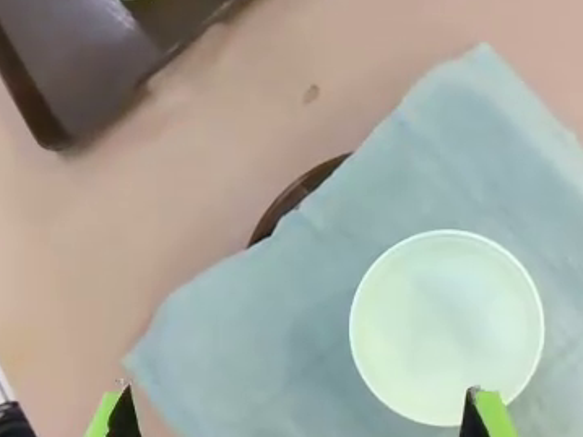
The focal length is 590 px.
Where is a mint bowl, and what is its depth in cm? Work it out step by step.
Position in the image: (449, 325)
Opposite edges: (356, 365), (536, 287)
Span in pixels = √((536 − 356)² + (365 − 287)²) = 196 px
Physical span ≈ 11.4 cm
Depth = focal length × physical span / span in pixels = 590 × 11.4 / 196 = 34.3 cm
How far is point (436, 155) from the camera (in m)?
0.39
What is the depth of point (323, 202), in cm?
39.4
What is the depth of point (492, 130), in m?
0.37
